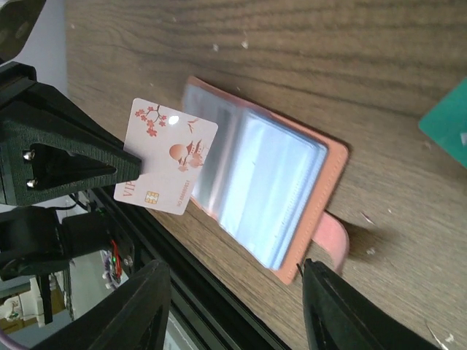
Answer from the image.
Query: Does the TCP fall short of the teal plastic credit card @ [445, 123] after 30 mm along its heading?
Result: yes
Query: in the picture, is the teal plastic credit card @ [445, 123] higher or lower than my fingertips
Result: higher
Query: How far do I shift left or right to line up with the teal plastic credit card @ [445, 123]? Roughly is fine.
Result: right by 90 mm
